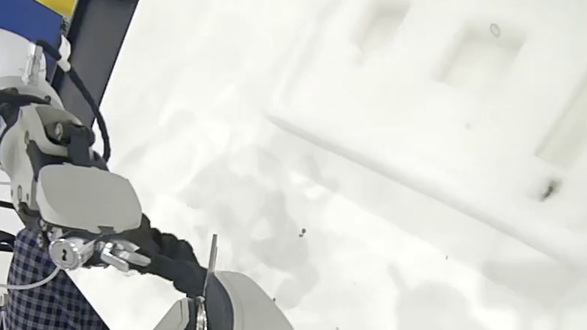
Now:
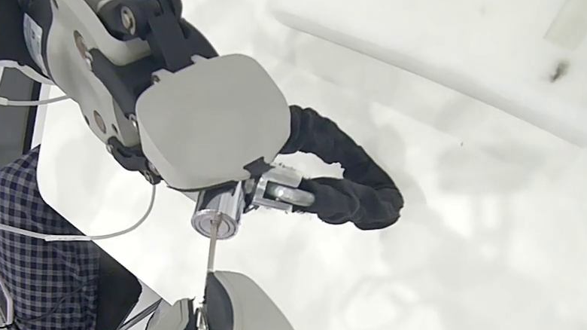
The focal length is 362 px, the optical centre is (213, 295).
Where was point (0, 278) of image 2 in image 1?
[5, 326]
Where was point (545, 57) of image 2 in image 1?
[535, 174]
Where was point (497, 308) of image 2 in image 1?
out of view
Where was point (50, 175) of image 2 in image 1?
hidden
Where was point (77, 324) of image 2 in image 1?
out of view
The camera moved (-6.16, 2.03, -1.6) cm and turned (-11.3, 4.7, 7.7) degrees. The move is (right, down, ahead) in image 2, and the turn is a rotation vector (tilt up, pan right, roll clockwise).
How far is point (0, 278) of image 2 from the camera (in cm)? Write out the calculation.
Same point in image 1: (5, 326)
Lens distortion: small
With the camera's turn undone = (5, 326) rotated by (11.3, -4.7, -7.7) degrees = (-34, 285)
Shift in x = -34 − 0 = -34 px
Pixels from centre = -34 − 213 = -247 px
Depth = (focal length × move right − pixels from centre × move ahead) ÷ shift = (362 × (-6.16) − (-247) × (-1.6)) ÷ (-34) = (-2229.92 − 395.2) ÷ (-34) = -2625.12 ÷ (-34) = 77.2 cm
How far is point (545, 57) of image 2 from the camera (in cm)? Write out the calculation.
Same point in image 1: (535, 174)
Lens distortion: too large to triangulate
Depth ≈ 24.6 cm
